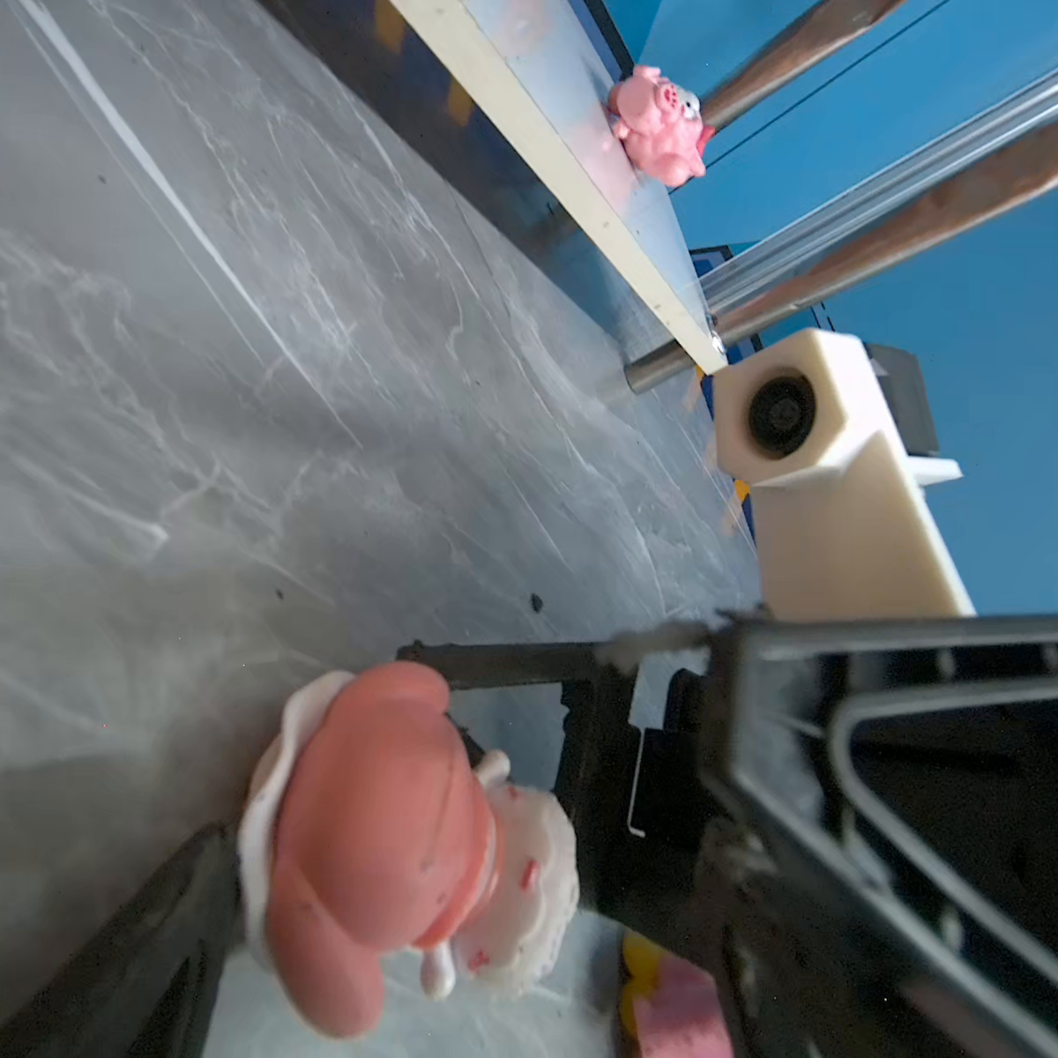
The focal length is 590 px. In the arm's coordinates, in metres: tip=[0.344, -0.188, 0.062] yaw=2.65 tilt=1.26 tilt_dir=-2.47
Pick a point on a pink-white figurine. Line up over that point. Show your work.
Pink-white figurine: pixel (404, 852)
Spot straight below the gripper: (463, 861)
Gap right in the picture ≈ -0.006 m
Gap up in the picture ≈ 0.001 m
Picture right, in the arm's axes = (cos(yaw), sin(yaw)) = (cos(2.65), sin(2.65)) = (-0.882, 0.472)
Picture up, in the arm's axes = (-sin(yaw), cos(yaw)) = (-0.472, -0.882)
Move = gap right × picture right + gap up × picture up = -0.006 × (-0.882, 0.472) + 0.001 × (-0.472, -0.882) = (0.005, -0.004) m
New position = tip + move = (0.344, -0.188) + (0.005, -0.004) = (0.349, -0.192) m
Distance to move = √(0.005² + (-0.004)²) = 0.006 m
Lined up before the move (within 0.02 m)? 0.006 < 0.02, so yes
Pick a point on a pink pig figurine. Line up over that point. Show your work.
Pink pig figurine: pixel (659, 124)
Spot straight below the gripper: (463, 861)
Gap right in the picture ≈ 0.112 m
Gap up in the picture ≈ 0.353 m
Picture right, in the arm's axes = (cos(yaw), sin(yaw)) = (cos(2.65), sin(2.65)) = (-0.882, 0.472)
Picture up, in the arm's axes = (-sin(yaw), cos(yaw)) = (-0.472, -0.882)
Move = gap right × picture right + gap up × picture up = 0.112 × (-0.882, 0.472) + 0.353 × (-0.472, -0.882) = (-0.265, -0.258) m
New position = tip + move = (0.344, -0.188) + (-0.265, -0.258) = (0.079, -0.446) m
Distance to move = √((-0.265)² + (-0.258)²) = 0.370 m
Lined up before the move (within 0.02 m)? 0.370 ≥ 0.02, so no
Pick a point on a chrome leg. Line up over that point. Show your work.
Chrome leg: pixel (1017, 183)
Spot straight below the gripper: (463, 861)
Gap right in the picture ≈ 0.243 m
Gap up in the picture ≈ 0.316 m
Picture right, in the arm's axes = (cos(yaw), sin(yaw)) = (cos(2.65), sin(2.65)) = (-0.882, 0.472)
Picture up, in the arm's axes = (-sin(yaw), cos(yaw)) = (-0.472, -0.882)
Move = gap right × picture right + gap up × picture up = 0.243 × (-0.882, 0.472) + 0.316 × (-0.472, -0.882) = (-0.363, -0.164) m
New position = tip + move = (0.344, -0.188) + (-0.363, -0.164) = (-0.019, -0.352) m
Distance to move = √((-0.363)² + (-0.164)²) = 0.398 m
Lined up before the move (within 0.02 m)? 0.398 ≥ 0.02, so no
